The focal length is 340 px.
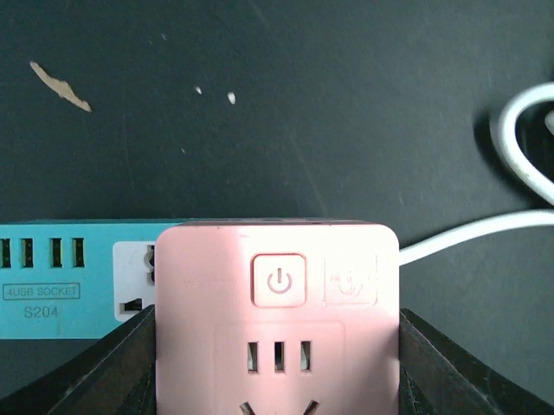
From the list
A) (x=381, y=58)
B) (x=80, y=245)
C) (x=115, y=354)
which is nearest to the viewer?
(x=115, y=354)

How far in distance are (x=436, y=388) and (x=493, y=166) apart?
13.5cm

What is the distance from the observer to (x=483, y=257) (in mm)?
166

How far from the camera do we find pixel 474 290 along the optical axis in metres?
0.17

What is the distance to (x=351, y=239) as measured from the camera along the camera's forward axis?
8.3 cm

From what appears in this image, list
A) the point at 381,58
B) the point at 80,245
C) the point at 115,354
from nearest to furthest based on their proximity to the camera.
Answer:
the point at 115,354
the point at 80,245
the point at 381,58

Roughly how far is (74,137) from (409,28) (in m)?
0.18

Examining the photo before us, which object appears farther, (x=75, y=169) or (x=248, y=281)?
(x=75, y=169)

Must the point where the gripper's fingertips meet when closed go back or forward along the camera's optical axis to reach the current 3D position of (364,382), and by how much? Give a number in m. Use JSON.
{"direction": "back", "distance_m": 0.037}

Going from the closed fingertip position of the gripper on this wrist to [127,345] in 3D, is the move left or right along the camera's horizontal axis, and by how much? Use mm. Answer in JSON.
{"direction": "left", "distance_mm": 32}

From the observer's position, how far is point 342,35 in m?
0.17

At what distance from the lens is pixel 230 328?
8.0 centimetres

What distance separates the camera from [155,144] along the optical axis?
175 millimetres

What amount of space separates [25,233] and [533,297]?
9.29 inches

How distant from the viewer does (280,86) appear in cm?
16.9

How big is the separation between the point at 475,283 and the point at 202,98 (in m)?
0.17

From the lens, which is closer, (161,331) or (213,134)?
(161,331)

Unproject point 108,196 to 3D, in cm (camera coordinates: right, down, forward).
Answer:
(-8.9, -0.7, 17.8)

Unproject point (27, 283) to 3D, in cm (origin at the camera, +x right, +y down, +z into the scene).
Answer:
(-10.6, 3.1, 14.1)

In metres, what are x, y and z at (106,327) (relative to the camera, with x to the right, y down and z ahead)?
(-0.072, 0.049, 0.142)

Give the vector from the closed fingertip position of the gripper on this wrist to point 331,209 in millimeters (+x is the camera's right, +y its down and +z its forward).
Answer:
(26, -33, 75)

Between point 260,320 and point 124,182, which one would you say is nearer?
point 260,320

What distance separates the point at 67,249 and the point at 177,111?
83 millimetres

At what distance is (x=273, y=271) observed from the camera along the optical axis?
81mm

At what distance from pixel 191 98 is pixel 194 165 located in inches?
1.35

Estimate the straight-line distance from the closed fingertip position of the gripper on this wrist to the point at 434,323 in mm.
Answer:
111

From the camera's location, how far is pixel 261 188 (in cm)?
17.2
